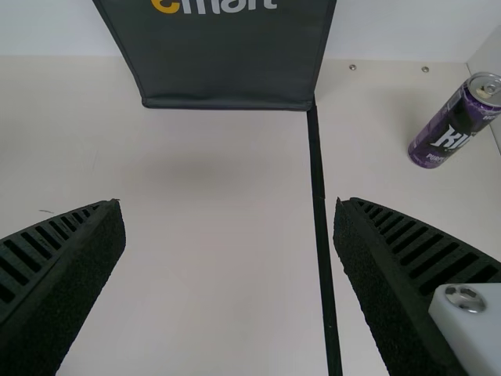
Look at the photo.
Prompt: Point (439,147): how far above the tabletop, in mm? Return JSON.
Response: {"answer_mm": 59}

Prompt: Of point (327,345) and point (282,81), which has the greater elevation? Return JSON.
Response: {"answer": "point (282,81)"}

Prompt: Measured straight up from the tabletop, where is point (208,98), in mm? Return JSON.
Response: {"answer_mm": 16}

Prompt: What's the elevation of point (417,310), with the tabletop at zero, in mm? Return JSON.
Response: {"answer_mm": 361}

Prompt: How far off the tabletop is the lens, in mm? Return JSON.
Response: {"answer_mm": 431}

